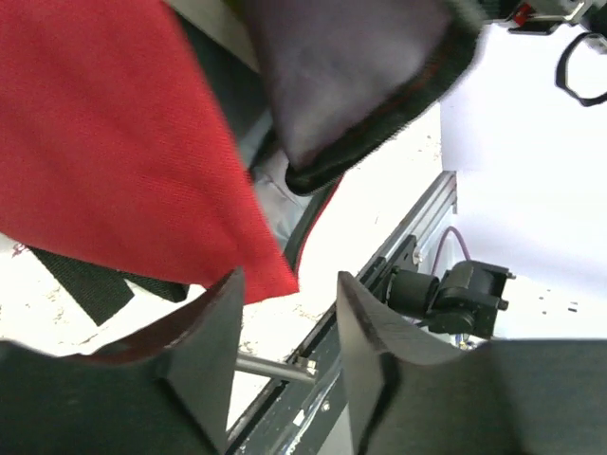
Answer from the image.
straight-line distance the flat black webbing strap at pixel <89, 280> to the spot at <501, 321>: 412mm
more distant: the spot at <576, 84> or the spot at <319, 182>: the spot at <576, 84>
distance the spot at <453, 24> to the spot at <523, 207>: 665mm
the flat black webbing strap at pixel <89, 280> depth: 197mm
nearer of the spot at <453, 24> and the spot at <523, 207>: the spot at <453, 24>
